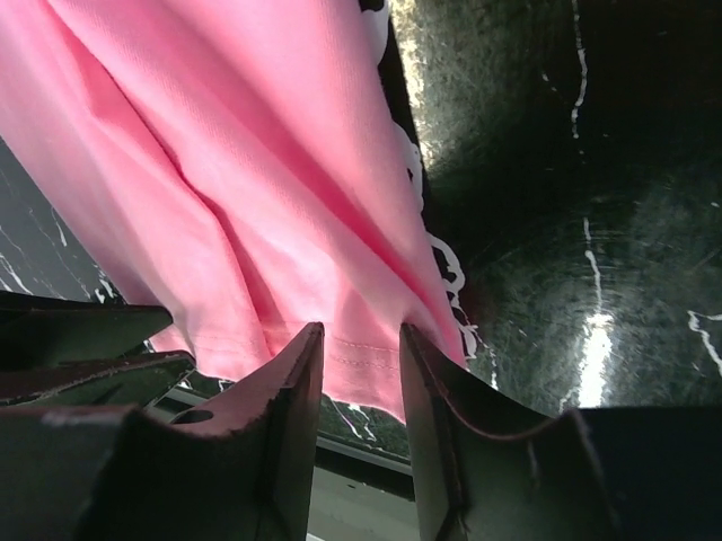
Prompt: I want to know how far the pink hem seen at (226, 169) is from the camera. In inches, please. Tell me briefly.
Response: About 5.7 inches.

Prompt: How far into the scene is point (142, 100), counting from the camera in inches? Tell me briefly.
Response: I'd estimate 5.7 inches.

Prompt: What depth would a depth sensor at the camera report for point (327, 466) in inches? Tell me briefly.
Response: Close to 11.3 inches.

